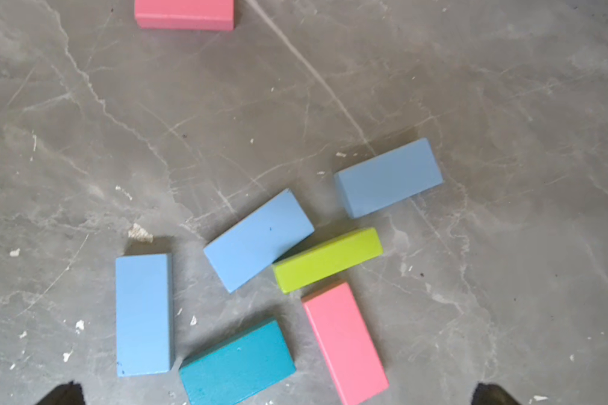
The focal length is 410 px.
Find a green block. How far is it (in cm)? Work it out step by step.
Pixel: (344, 252)
Edge pixels: (277, 279), (379, 237)
Apparent size = √((379 - 277)² + (279 - 237)²) = 110 px
True size ≈ 6.1 cm
Depth = focal length · true size / apparent size = 410 · 6.1 / 110 = 22.7 cm
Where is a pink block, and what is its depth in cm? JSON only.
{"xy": [179, 1], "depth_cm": 25.2}
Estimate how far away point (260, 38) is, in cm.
26.9
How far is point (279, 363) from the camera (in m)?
0.230
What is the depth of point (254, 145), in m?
0.260
